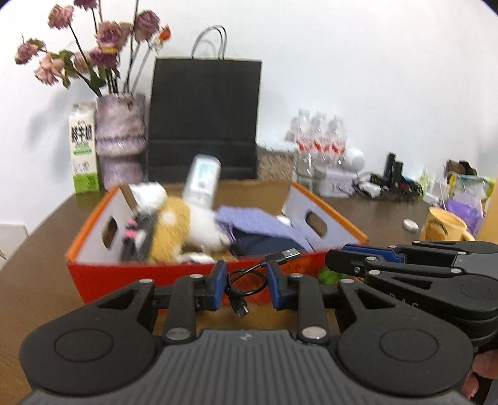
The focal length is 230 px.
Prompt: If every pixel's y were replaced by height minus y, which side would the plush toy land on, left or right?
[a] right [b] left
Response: b

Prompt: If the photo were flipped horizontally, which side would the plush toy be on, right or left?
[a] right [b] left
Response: a

